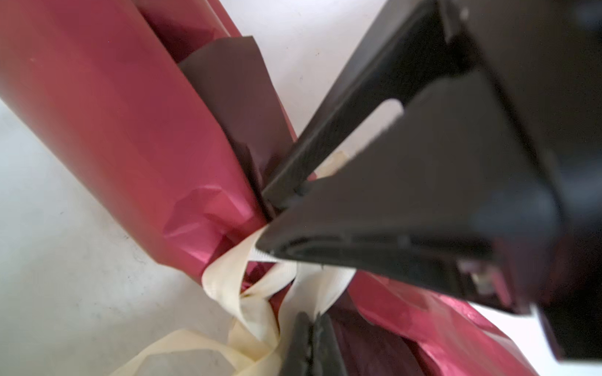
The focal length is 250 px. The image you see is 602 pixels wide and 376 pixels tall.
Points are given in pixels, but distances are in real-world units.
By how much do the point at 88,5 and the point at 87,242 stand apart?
0.356 feet

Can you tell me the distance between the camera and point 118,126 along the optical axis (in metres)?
0.09

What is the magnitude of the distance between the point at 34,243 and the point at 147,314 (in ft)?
0.23

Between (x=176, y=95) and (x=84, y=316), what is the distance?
0.375 feet

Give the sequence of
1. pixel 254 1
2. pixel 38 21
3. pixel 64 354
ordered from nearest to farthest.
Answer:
pixel 38 21
pixel 64 354
pixel 254 1

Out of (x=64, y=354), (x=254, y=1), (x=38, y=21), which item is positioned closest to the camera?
(x=38, y=21)

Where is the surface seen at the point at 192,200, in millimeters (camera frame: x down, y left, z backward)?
(4, 39, -91)

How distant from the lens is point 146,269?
13.6 centimetres

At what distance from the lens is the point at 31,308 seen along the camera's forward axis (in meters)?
0.13

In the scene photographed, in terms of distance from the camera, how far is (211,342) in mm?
125

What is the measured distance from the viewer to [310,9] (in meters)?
0.22

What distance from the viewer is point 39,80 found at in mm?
82

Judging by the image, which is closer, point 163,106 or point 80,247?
point 163,106

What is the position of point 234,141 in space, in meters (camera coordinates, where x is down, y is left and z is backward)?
(-0.017, 0.026, -0.098)

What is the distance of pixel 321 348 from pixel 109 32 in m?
0.12

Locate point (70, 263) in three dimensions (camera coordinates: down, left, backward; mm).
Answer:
(36, 118, -134)

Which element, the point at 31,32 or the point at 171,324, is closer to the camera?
the point at 31,32

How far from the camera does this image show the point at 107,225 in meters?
0.14

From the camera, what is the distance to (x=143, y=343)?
12.5cm

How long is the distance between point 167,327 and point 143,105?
102mm

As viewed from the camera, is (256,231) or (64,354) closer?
(256,231)

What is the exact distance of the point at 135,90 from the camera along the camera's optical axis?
0.281 ft

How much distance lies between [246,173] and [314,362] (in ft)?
0.21
